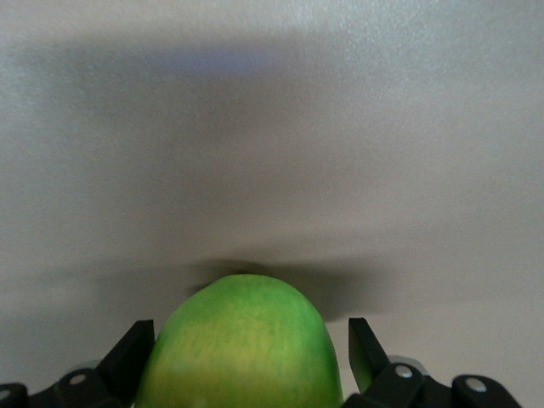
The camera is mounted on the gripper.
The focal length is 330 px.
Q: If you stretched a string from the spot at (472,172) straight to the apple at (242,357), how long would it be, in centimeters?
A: 11.6
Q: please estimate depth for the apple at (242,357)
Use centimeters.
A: 10.4
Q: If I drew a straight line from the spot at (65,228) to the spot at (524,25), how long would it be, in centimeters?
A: 19.7
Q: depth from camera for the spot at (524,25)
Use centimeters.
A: 11.3
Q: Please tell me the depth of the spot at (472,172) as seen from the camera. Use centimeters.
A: 13.6
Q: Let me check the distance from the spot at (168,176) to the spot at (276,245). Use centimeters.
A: 5.6
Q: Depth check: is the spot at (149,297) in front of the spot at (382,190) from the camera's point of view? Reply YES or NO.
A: NO
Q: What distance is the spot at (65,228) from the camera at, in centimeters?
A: 14.6
